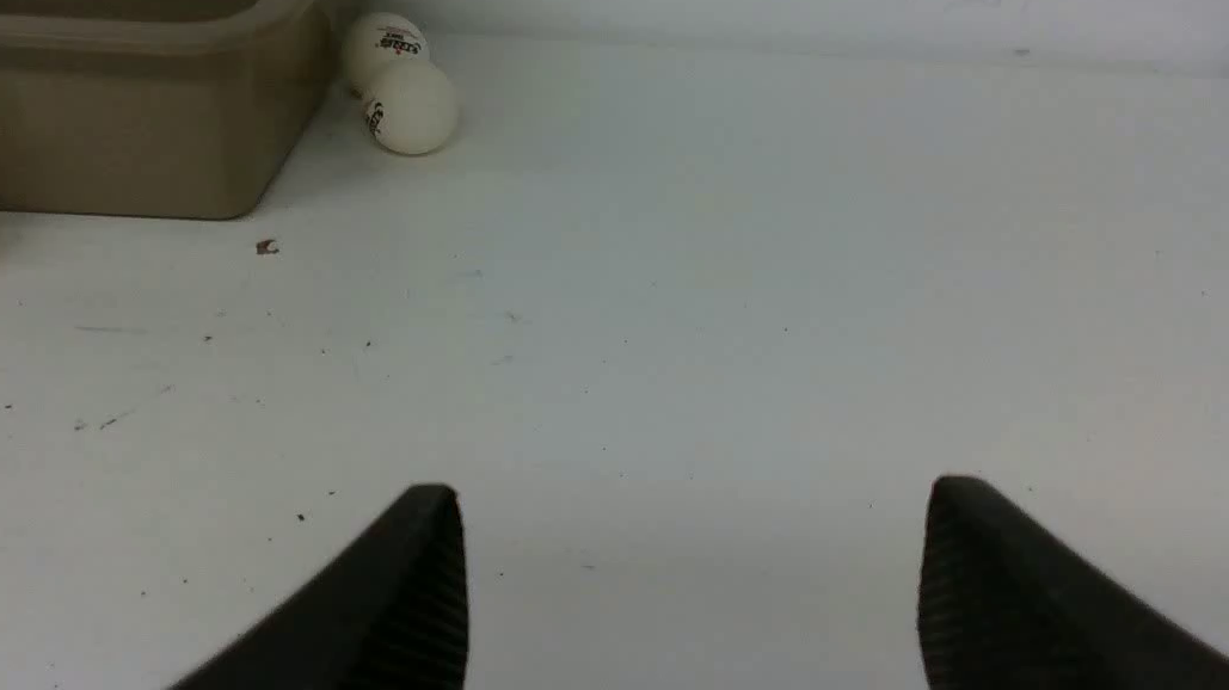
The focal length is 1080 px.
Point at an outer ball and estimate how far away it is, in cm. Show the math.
Location: (411, 108)
Endpoints: (364, 108), (459, 108)
Size in the image = 459 − 364 = 95 px
Real size ≈ 3.9 cm
Distance = focal length × real size ÷ size in the image = 1080 × 3.9 ÷ 95 = 44.3 cm
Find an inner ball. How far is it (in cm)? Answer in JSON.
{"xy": [385, 44], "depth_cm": 49.0}
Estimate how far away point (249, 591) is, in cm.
30.1
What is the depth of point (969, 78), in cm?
56.4
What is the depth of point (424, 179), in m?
0.465
